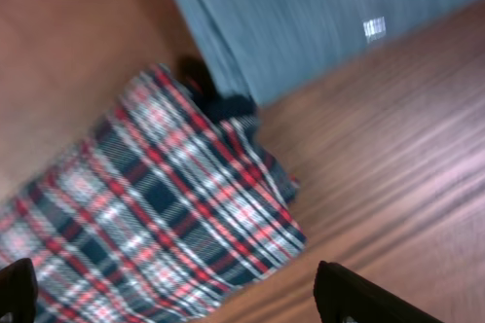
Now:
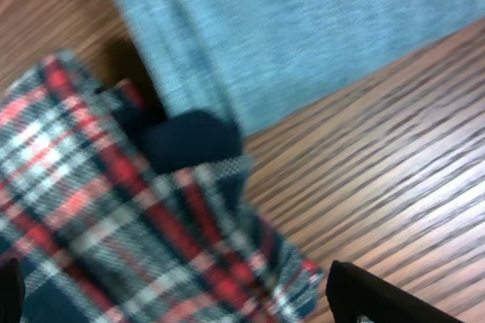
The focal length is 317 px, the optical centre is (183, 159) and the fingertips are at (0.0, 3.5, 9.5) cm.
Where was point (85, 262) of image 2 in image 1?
[178, 167]
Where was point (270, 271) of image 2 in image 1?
[268, 172]
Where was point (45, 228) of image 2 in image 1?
[159, 151]
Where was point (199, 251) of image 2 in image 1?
[235, 161]
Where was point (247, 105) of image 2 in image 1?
[257, 89]
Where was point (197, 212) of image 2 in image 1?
[233, 142]
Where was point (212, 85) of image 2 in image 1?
[240, 81]
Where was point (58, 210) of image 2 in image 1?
[167, 142]
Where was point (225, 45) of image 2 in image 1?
[245, 61]
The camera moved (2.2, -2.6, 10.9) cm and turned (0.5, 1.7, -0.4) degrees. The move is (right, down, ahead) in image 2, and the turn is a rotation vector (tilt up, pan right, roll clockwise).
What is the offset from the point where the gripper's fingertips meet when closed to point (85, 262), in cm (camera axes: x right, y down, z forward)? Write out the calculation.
Match in image 1: (178, 167)
Lens distortion: small
With the camera's turn undone = (178, 167) rotated by (-0.5, -1.7, 0.4) degrees = (169, 170)
Parallax in y = 170 − 262 = -92 px
Pixels from centre = 170 − 159 = 11 px
Depth = (focal length × move down − pixels from centre × move ahead) / parallax = (317 × (-2.6) − 11 × 10.9) / (-92) = (-824.2 − 119.9) / (-92) = -944.1 / (-92) = 10.3 cm
Right of the camera = (x − centre x) × depth / focal length = (85 − 183) × 10.3 / 317 = -3.2 cm
Down from the camera = (y − centre y) × depth / focal length = (262 − 159) × 10.3 / 317 = 3.3 cm
Offset = (right, down, depth) − fingertips = (-3.2, 3.3, 10.3) − (0.0, 3.5, 9.5) = (-3.2, -0.2, 0.8) cm
Between the fingers? maybe
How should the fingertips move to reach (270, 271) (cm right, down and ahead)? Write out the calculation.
Match in image 1: (268, 172)
Lens distortion: small
With the camera's turn undone = (268, 172) rotated by (-0.5, -1.7, 0.4) degrees = (258, 175)
Parallax in y = 175 − 271 = -96 px
Pixels from centre = 175 − 159 = 16 px
Depth = (focal length × move down − pixels from centre × move ahead) / parallax = (317 × (-2.6) − 16 × 10.9) / (-96) = (-824.2 − 174.4) / (-96) = -998.6 / (-96) = 10.4 cm
Right of the camera = (x − centre x) × depth / focal length = (270 − 183) × 10.4 / 317 = 2.9 cm
Down from the camera = (y − centre y) × depth / focal length = (271 − 159) × 10.4 / 317 = 3.7 cm
Offset = (right, down, depth) − fingertips = (2.9, 3.7, 10.4) − (0.0, 3.5, 9.5) = (2.9, 0.2, 0.9) cm
Between the fingers? maybe
